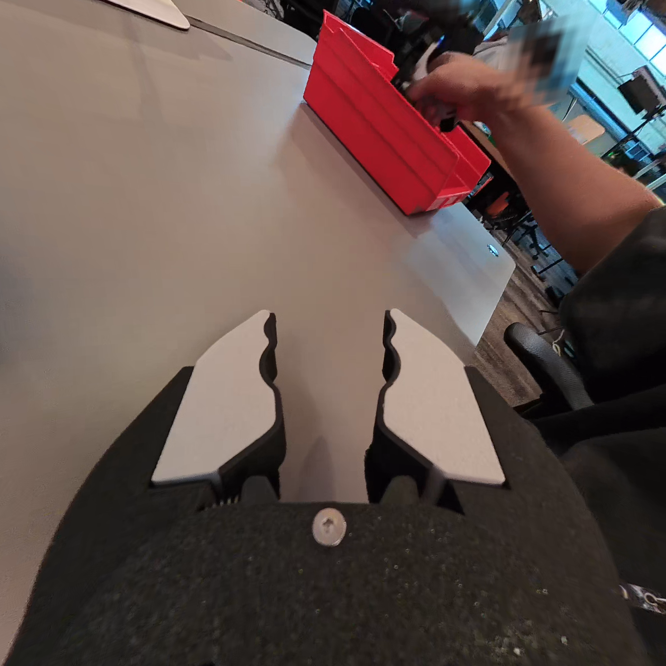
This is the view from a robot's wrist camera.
The grey worktop located at <144, 216> is less than 40 cm from camera, true?
Yes.
The spot at <507, 314> is less than 94 cm from camera, true?
No.
The spot at <228, 80> is less than 20 cm from camera, true?
No.
The spot at <407, 154> is less than 30 cm from camera, true?
No.
The spot at <256, 292> is less than 10 cm from camera, true?
No.
